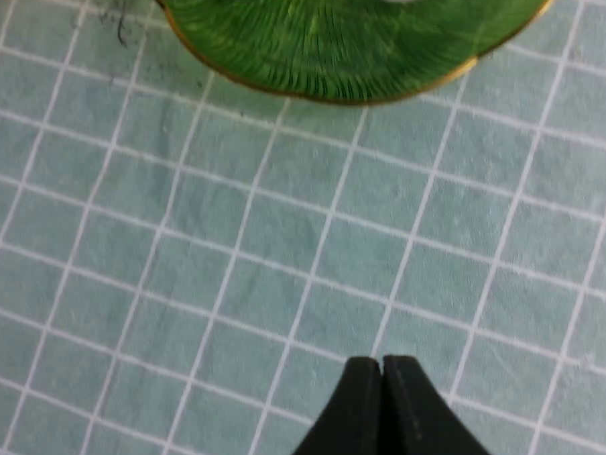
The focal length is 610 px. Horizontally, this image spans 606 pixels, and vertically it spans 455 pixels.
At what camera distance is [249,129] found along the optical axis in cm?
36.4

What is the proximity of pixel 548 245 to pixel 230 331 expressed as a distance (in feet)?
0.61

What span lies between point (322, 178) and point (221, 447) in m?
0.17

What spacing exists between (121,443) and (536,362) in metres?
0.24

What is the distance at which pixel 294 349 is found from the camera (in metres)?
0.35

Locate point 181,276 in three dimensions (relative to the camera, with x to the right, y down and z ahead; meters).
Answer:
(-0.071, 0.029, 0.367)

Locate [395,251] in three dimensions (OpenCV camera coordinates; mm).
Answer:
(52, 14, 340)

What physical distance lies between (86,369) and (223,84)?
0.616 ft

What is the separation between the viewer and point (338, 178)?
349 millimetres

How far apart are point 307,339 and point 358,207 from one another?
8.1 cm

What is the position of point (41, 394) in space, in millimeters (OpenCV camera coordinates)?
(-156, 100, 380)

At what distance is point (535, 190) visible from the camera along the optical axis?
1.070 feet

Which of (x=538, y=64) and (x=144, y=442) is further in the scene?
(x=144, y=442)

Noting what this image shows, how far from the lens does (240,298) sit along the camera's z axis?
1.174ft

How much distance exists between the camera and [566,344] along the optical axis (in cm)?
31.5

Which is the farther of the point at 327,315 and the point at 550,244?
the point at 327,315

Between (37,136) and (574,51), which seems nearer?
(574,51)

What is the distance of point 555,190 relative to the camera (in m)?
0.32

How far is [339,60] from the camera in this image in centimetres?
35.4

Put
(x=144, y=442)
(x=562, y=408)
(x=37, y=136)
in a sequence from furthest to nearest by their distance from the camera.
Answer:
(x=37, y=136)
(x=144, y=442)
(x=562, y=408)

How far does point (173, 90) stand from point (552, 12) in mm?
223

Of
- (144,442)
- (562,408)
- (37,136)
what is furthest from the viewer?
(37,136)

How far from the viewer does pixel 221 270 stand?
0.36 metres
